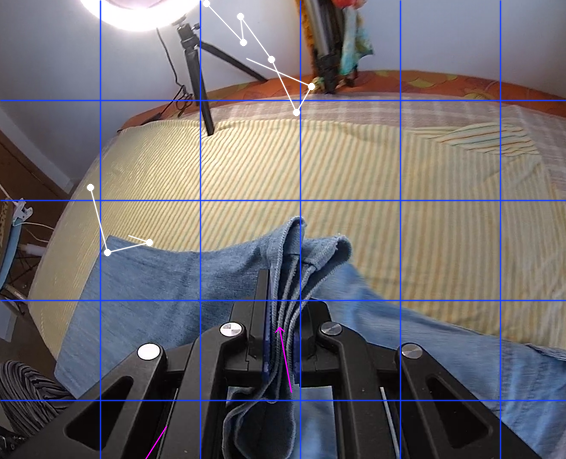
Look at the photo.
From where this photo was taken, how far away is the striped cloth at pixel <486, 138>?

0.253 meters

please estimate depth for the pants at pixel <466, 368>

0.128 meters

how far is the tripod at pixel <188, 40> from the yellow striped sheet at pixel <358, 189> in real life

0.377 meters

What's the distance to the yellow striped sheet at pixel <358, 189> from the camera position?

0.281 meters

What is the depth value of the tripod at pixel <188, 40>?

0.345 meters

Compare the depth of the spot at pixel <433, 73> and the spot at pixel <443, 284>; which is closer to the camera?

The spot at pixel <443, 284>

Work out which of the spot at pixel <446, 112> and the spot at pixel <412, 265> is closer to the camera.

The spot at pixel <412, 265>

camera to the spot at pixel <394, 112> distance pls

0.325 meters

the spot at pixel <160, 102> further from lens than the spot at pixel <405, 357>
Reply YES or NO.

YES

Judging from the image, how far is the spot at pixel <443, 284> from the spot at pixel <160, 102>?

0.687 meters

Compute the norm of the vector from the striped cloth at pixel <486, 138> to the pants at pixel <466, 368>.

0.284 meters

